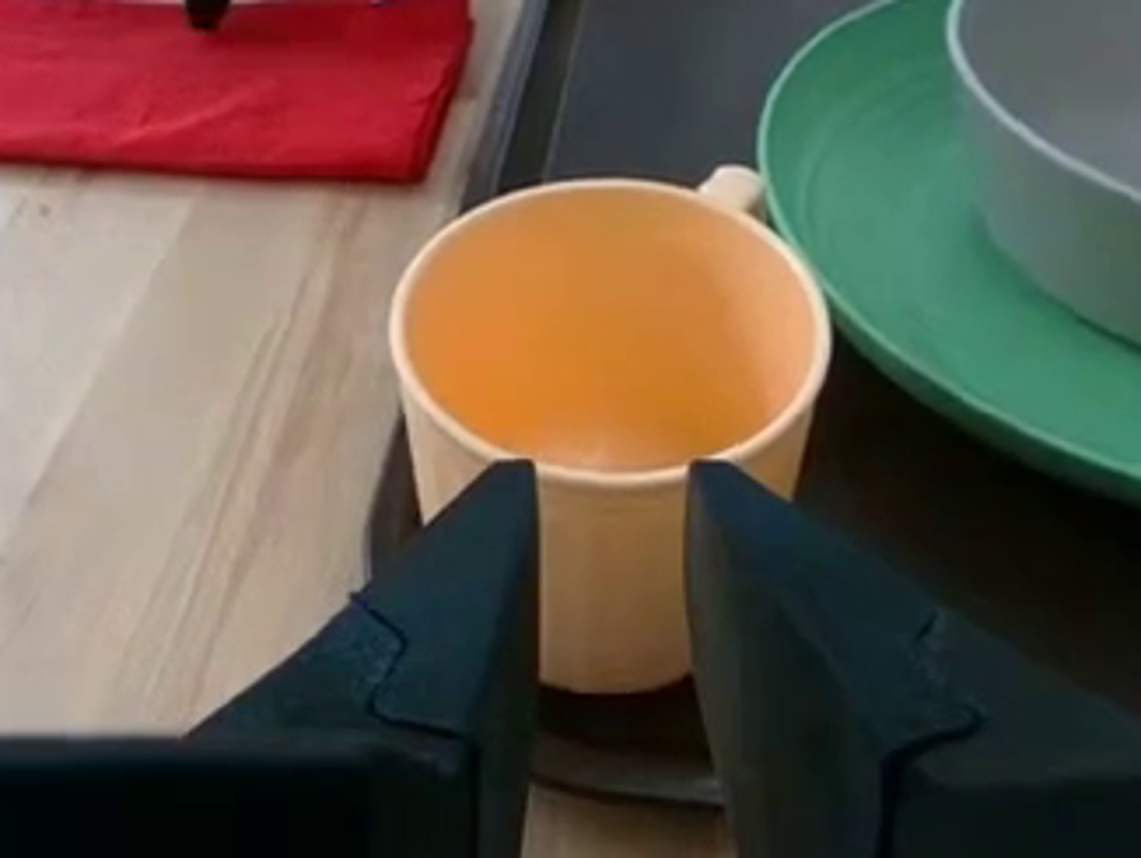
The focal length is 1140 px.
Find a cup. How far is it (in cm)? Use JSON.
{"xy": [610, 334], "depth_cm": 27.4}
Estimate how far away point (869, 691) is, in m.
0.07
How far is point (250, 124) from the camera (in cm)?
43.1
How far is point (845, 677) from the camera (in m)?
0.07
